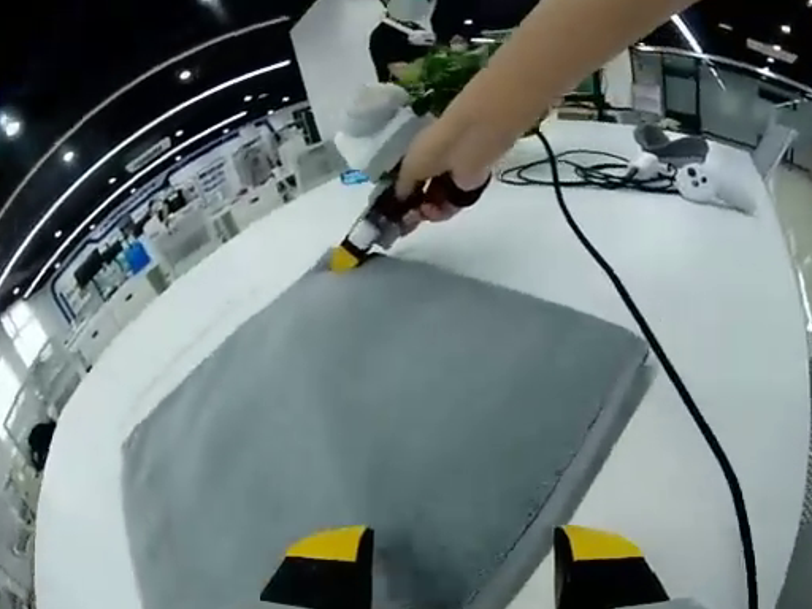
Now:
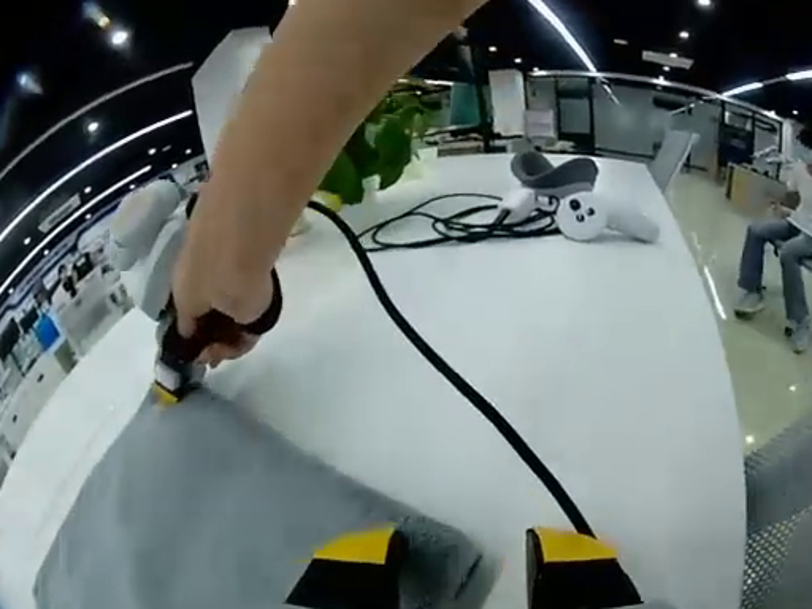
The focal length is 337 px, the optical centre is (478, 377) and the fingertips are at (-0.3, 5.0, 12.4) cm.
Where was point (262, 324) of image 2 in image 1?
[469, 197]
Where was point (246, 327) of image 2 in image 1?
[457, 196]
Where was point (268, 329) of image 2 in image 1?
[468, 205]
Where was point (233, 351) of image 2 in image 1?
[438, 214]
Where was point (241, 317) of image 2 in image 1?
[463, 184]
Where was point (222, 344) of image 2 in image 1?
[432, 206]
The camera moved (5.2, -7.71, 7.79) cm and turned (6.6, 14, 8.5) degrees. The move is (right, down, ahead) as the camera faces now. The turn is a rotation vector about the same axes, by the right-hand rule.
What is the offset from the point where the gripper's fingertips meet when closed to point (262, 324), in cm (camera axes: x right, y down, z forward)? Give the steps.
In image 1: (469, 197)
Lens distortion: too large to triangulate
Depth ~ 18.0 cm
Right of the camera ~ -13.7 cm
Down from the camera ~ -3.4 cm
Offset = (right, down, depth) - fingertips = (-13.7, -3.4, 18.0) - (-0.3, 5.0, 12.4) = (-13.4, -8.4, 5.6) cm
Would closing now pinch that exact spot? no
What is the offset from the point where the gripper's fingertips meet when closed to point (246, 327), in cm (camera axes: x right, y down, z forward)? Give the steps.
In image 1: (457, 196)
Lens distortion: too large to triangulate
Depth ~ 17.9 cm
Right of the camera ~ -15.0 cm
Down from the camera ~ -3.2 cm
Offset = (right, down, depth) - fingertips = (-15.0, -3.2, 17.9) - (-0.3, 5.0, 12.4) = (-14.7, -8.2, 5.5) cm
Would closing now pinch that exact spot? no
